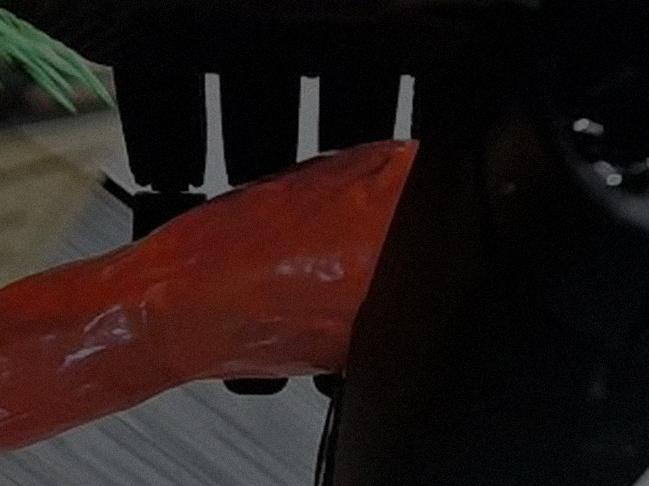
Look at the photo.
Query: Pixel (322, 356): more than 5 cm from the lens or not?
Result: yes
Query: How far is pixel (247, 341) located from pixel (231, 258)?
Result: 1.3 cm
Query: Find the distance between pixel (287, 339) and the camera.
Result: 9.8 cm
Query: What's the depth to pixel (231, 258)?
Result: 9.9 cm
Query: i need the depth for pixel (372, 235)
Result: 9.6 cm
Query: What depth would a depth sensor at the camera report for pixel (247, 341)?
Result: 9.9 cm
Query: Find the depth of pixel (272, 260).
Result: 9.8 cm
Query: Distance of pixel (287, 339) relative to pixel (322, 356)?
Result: 0.6 cm
